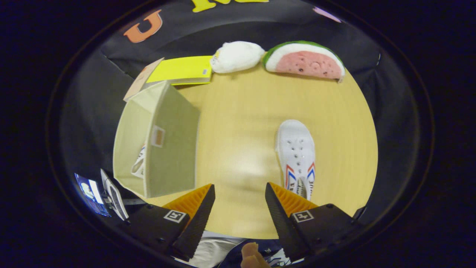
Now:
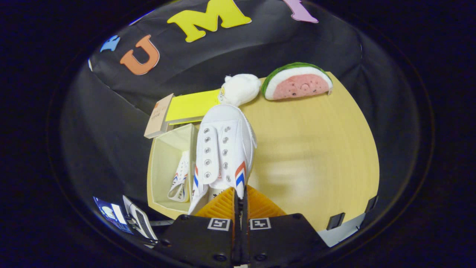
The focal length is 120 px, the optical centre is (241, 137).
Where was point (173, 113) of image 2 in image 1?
[157, 75]
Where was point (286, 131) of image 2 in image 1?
[284, 108]
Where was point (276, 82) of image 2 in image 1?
[283, 53]
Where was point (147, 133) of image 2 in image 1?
[127, 96]
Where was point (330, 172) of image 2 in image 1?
[329, 170]
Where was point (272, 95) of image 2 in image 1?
[275, 65]
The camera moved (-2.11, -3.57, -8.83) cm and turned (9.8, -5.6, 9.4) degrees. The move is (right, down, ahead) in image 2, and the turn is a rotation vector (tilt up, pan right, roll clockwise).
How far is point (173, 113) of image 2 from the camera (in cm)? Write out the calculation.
Same point in image 1: (157, 75)
Lens distortion: too large to triangulate
Estimated depth ≈ 47.2 cm
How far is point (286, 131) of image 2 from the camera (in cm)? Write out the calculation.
Same point in image 1: (284, 108)
Lens distortion: too large to triangulate
Estimated depth ≈ 39.6 cm
